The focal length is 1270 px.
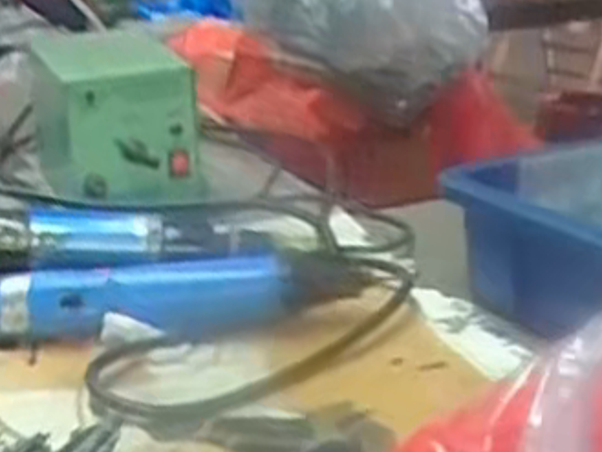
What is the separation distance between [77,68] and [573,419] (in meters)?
0.502

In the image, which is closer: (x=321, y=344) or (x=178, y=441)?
(x=178, y=441)

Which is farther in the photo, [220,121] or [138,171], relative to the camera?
[220,121]

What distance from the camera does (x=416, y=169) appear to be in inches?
42.96

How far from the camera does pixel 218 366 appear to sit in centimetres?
66.5

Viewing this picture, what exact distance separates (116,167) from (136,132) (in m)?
0.027

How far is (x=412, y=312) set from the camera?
27.55 inches

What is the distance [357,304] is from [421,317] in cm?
3.6

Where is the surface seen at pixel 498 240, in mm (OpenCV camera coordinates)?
(107, 8, 684)

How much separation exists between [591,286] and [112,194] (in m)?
0.332

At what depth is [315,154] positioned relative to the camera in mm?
1047

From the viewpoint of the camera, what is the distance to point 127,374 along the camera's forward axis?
64.2 centimetres

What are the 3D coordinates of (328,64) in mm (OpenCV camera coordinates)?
(23, -132, 1045)

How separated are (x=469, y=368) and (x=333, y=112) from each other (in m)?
0.445

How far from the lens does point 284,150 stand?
1022mm

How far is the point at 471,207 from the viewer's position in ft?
2.233

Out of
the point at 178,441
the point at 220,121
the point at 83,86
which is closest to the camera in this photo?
the point at 178,441

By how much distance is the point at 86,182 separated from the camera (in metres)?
0.841

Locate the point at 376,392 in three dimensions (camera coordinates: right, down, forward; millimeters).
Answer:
(38, 85, 649)

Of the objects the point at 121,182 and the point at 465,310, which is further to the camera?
the point at 121,182

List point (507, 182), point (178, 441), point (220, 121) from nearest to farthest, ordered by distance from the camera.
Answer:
1. point (178, 441)
2. point (507, 182)
3. point (220, 121)

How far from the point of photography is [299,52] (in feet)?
3.495

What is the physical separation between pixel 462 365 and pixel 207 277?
0.145 m
